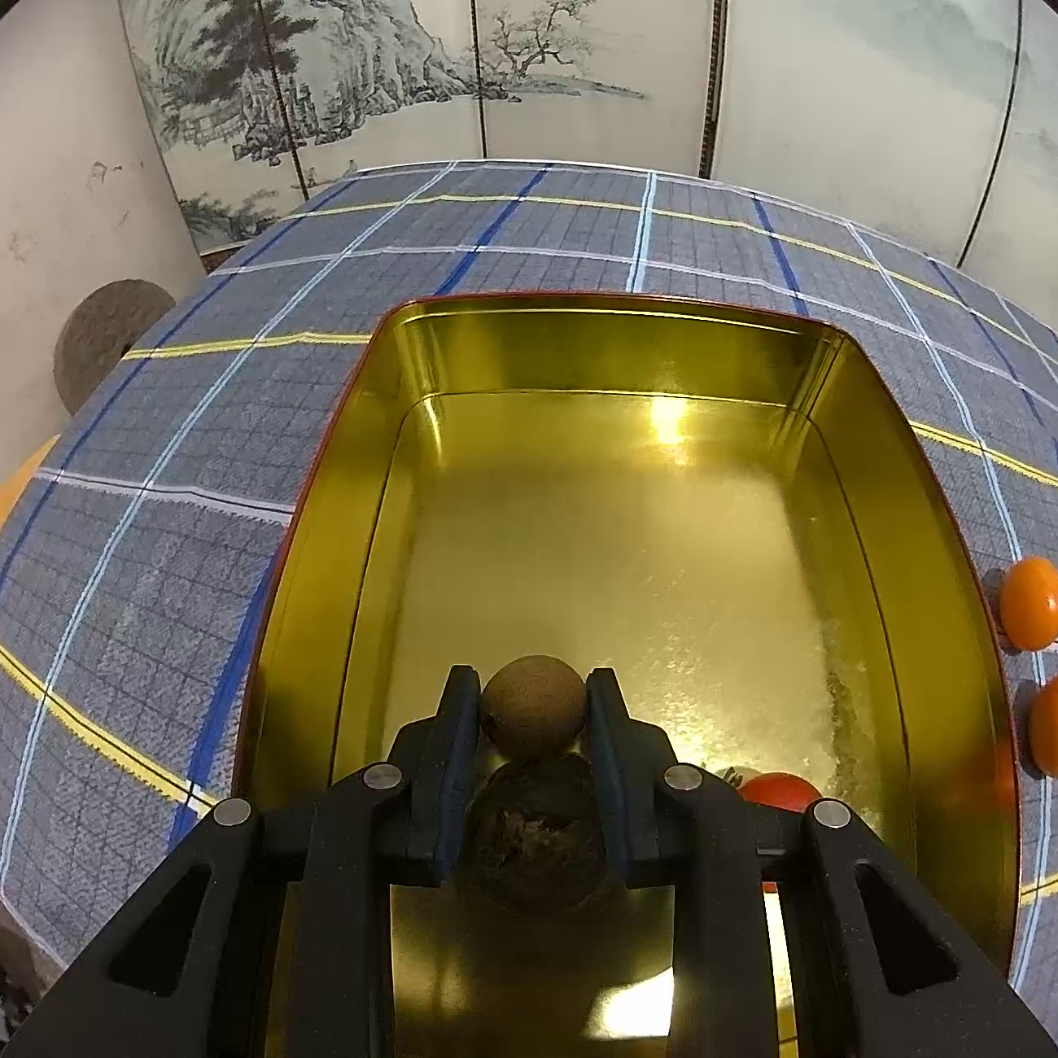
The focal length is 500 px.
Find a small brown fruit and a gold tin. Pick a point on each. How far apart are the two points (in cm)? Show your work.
Small brown fruit: pixel (534, 706), depth ≈ 10.7 cm
Gold tin: pixel (926, 521), depth ≈ 11.6 cm
Offset across the image ≈ 12.7 cm
Depth offset = 11.6 - 10.7 = 0.9 cm
Distance = sqrt(offset across the image^2 + depth offset^2) = sqrt(12.7^2 + 0.9^2) = 12.7 cm
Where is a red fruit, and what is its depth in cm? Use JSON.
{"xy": [778, 792], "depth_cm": 10.0}
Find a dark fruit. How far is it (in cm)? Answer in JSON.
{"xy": [534, 829], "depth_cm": 9.3}
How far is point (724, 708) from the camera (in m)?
0.132
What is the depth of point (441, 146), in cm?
81.2
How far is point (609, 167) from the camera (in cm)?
39.2
